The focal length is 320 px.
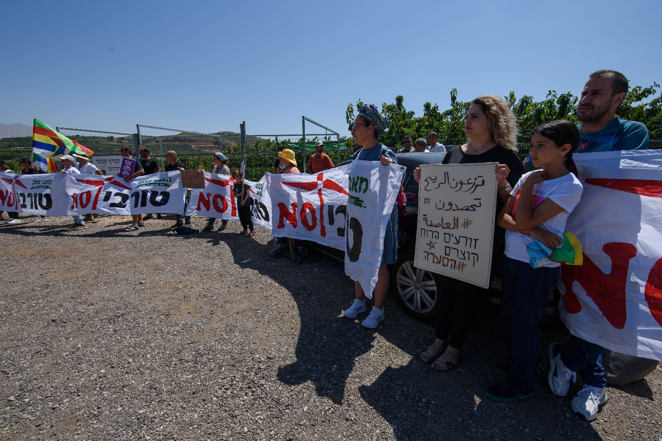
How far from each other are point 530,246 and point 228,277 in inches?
149

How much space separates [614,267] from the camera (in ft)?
6.31

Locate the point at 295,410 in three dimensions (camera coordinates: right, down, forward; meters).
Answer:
(-0.24, 1.29, 2.18)

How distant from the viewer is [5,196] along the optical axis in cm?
845

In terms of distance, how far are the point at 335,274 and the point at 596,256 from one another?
307 cm

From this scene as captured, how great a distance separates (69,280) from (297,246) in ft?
10.6

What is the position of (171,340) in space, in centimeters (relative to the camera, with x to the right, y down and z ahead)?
(-150, 113, 303)

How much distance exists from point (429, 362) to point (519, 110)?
1811 centimetres

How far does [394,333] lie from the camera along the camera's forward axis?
3090 mm

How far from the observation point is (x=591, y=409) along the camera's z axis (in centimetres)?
209

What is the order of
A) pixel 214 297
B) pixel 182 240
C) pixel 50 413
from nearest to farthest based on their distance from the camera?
1. pixel 50 413
2. pixel 214 297
3. pixel 182 240

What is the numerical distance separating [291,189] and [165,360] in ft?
9.58

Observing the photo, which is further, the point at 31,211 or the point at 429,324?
the point at 31,211

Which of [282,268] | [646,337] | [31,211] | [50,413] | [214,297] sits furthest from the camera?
[31,211]

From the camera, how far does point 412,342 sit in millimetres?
2947

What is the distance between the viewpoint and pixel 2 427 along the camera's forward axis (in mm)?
2082

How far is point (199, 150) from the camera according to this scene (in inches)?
593

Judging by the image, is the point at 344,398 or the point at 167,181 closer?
the point at 344,398

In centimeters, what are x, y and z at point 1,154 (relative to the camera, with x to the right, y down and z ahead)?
(-2807, -562, 2750)

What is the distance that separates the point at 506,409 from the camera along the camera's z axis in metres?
2.18

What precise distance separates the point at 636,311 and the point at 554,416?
0.86 meters

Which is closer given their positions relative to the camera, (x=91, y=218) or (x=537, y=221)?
(x=537, y=221)

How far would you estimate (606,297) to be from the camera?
195cm
